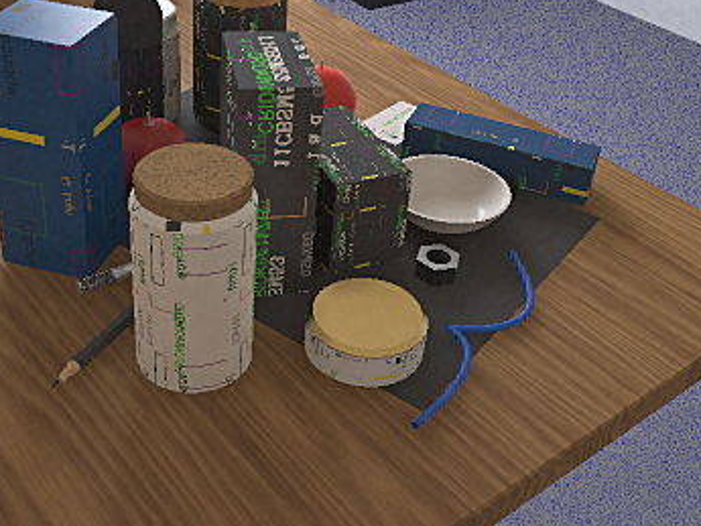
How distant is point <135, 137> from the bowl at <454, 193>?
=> 28.8 cm
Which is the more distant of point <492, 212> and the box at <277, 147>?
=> point <492, 212>
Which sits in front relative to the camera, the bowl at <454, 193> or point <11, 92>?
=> point <11, 92>
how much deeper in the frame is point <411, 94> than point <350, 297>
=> 35.8 cm
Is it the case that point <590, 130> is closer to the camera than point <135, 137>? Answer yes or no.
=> no
